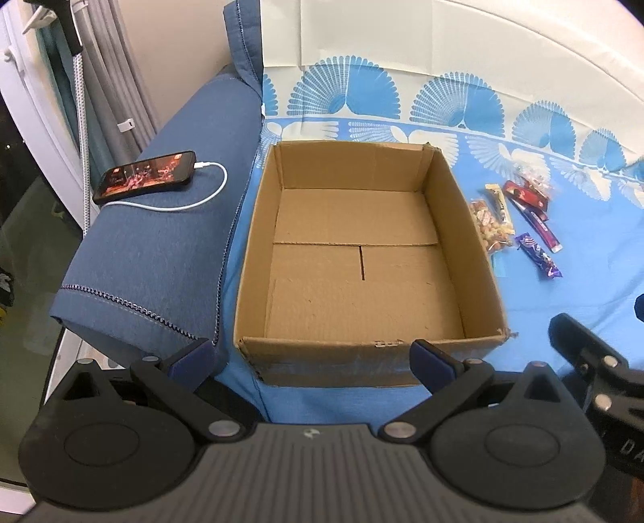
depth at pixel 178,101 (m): 0.868
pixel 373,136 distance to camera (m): 0.645
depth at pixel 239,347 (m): 0.274
